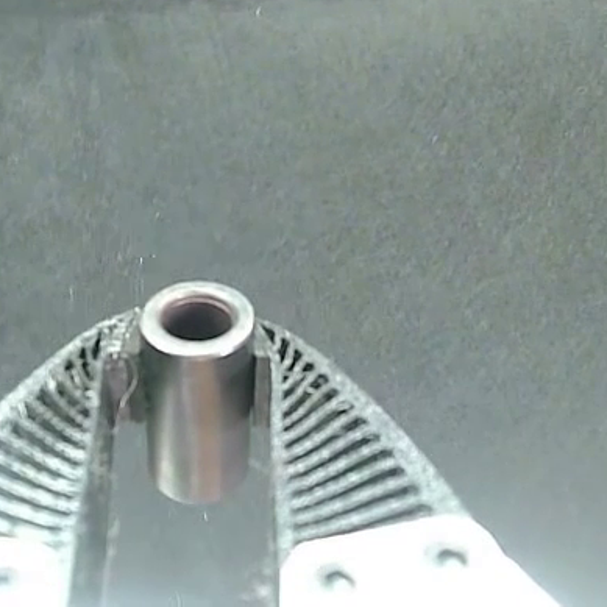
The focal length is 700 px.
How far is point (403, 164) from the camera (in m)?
0.309
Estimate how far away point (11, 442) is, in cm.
9.6
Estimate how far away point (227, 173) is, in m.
0.281
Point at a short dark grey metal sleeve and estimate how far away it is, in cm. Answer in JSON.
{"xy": [197, 325], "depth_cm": 13.3}
